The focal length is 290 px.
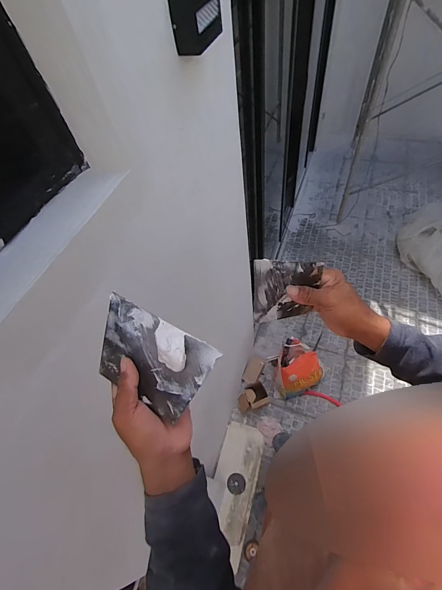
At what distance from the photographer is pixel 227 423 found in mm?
1947

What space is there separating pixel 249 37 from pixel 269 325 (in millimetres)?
1789

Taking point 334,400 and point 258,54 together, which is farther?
point 334,400

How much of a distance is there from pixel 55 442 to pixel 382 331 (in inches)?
17.78

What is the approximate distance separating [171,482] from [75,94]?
19.88 inches

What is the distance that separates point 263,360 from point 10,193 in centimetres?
198.7

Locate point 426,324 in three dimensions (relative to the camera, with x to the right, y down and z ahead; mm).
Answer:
(1621, 229, 2323)

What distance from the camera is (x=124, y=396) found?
1.008ft

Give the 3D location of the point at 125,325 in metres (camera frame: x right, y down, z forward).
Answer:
(-0.108, 0.035, 0.334)

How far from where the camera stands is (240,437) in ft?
6.351

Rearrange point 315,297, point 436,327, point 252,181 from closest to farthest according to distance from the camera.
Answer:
point 315,297 → point 252,181 → point 436,327

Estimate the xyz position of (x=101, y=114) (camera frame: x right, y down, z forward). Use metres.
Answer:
(-0.169, -0.256, 0.417)

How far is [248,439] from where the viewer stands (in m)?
1.938

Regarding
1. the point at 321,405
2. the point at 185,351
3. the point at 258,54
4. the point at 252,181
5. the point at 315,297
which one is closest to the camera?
the point at 185,351

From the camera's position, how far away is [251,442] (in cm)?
193.2

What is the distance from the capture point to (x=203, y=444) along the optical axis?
1.726 metres

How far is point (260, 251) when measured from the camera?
204.2 centimetres

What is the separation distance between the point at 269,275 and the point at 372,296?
2.445 m

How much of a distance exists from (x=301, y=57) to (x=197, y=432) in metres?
2.582

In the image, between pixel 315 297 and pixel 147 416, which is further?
pixel 315 297

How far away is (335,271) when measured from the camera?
409 millimetres

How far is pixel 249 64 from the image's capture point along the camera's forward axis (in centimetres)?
112.1
